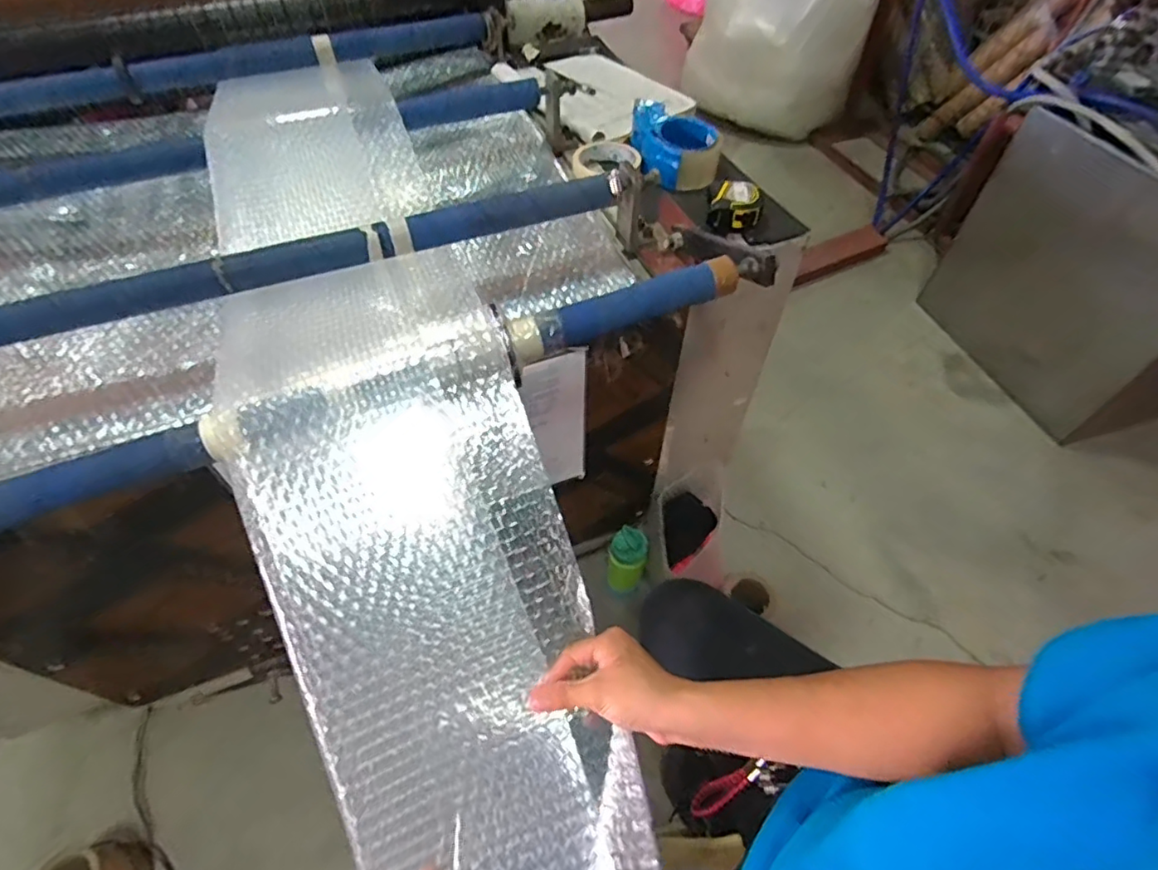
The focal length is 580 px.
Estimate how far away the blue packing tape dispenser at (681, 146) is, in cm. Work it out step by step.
Endpoints: (662, 103), (662, 186)
Real span ~ 11.5 cm
Apparent span = 186 - 103 = 83 px
Distance from the camera = focal length * real span / apparent span = 580 * 11.5 / 83 = 80.4 cm
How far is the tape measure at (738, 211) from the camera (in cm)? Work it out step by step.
Endpoints: (708, 206), (763, 206)
Real span ~ 7.0 cm
Apparent span = 763 - 708 = 55 px
Distance from the camera = focal length * real span / apparent span = 580 * 7.0 / 55 = 73.8 cm
